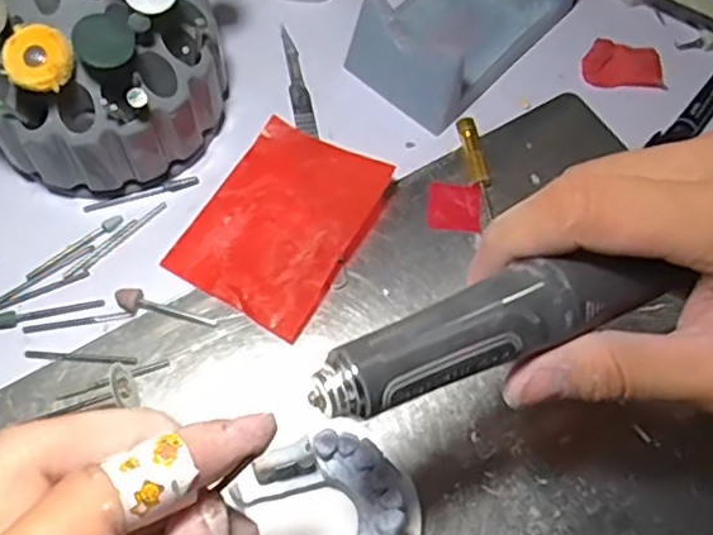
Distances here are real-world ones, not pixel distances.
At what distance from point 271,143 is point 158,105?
63mm

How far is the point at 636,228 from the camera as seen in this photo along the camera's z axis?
19.6 centimetres

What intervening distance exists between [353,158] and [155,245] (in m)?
0.092

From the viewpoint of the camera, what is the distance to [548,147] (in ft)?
1.104

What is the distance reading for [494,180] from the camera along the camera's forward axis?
1.061 ft

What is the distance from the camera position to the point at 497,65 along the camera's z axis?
345 mm

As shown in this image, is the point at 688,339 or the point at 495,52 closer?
the point at 688,339

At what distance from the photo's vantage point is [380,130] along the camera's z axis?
0.335 metres

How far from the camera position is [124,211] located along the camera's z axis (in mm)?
308

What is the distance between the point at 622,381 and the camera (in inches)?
8.27

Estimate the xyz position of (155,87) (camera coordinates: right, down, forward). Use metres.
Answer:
(-0.078, -0.069, 0.276)

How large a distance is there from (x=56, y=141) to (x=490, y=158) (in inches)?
7.24

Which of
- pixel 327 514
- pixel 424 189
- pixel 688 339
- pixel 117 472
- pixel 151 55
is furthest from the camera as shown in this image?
pixel 424 189

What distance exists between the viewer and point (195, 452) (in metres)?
0.165

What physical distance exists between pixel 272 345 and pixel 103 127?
10.6 cm

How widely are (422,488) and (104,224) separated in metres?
0.167

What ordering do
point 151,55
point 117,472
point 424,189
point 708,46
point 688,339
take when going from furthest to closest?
1. point 708,46
2. point 424,189
3. point 151,55
4. point 688,339
5. point 117,472

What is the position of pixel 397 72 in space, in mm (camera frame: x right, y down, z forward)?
(18, -88, 326)

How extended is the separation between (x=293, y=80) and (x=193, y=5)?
2.52 inches

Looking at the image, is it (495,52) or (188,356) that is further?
(495,52)

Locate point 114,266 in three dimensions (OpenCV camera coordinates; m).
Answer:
(-0.100, -0.001, 0.298)

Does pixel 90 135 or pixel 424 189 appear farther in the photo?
pixel 424 189

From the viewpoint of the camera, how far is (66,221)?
30.5 centimetres
